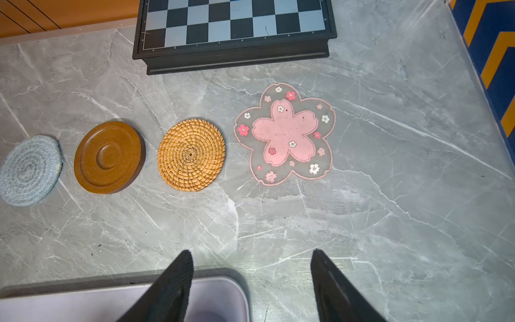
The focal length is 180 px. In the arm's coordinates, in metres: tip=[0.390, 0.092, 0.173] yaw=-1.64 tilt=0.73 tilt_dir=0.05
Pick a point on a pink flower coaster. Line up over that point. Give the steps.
Pink flower coaster: pixel (285, 129)
Spot straight below the gripper: (261, 226)
Gap right in the picture ≈ 0.039 m
Gap up in the picture ≈ 0.131 m
Picture right, in the arm's axes = (cos(yaw), sin(yaw)) = (cos(-1.64), sin(-1.64)) = (-0.069, -0.998)
Picture up, in the arm's axes = (-sin(yaw), cos(yaw)) = (0.998, -0.069)
Move = gap right × picture right + gap up × picture up = 0.039 × (-0.069, -0.998) + 0.131 × (0.998, -0.069) = (0.128, -0.048) m
New position = tip + move = (0.390, 0.092) + (0.128, -0.048) = (0.518, 0.044) m
Length of the move = √(0.128² + (-0.048)²) = 0.137 m
Lined up to begin with (within 0.02 m)? 0.137 ≥ 0.02, so no
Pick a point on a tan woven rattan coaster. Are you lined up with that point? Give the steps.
Tan woven rattan coaster: pixel (192, 148)
Spot straight below the gripper: (261, 226)
Gap right in the picture ≈ -0.105 m
Gap up in the picture ≈ 0.106 m
Picture right, in the arm's axes = (cos(yaw), sin(yaw)) = (cos(-1.64), sin(-1.64)) = (-0.069, -0.998)
Picture up, in the arm's axes = (-sin(yaw), cos(yaw)) = (0.998, -0.069)
Move = gap right × picture right + gap up × picture up = -0.105 × (-0.069, -0.998) + 0.106 × (0.998, -0.069) = (0.113, 0.097) m
New position = tip + move = (0.390, 0.092) + (0.113, 0.097) = (0.503, 0.189) m
Length of the move = √(0.113² + 0.097²) = 0.149 m
Lined up (within 0.02 m)? 0.149 ≥ 0.02, so no
